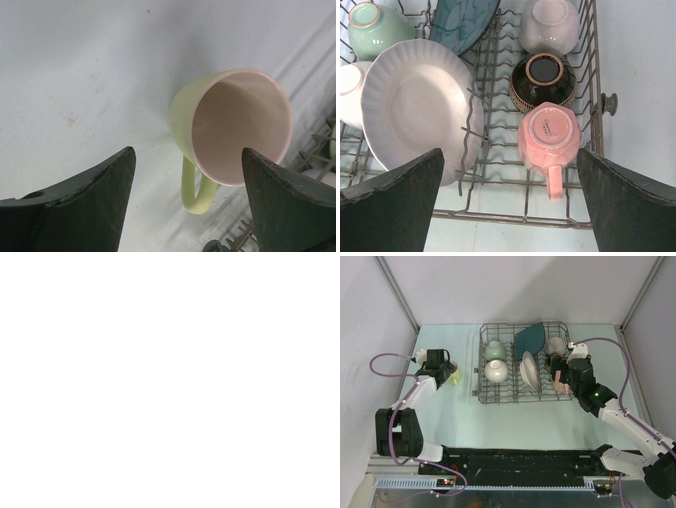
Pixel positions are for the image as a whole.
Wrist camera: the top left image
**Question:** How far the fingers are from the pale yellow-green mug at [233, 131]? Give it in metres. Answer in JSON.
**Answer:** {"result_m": 0.076}

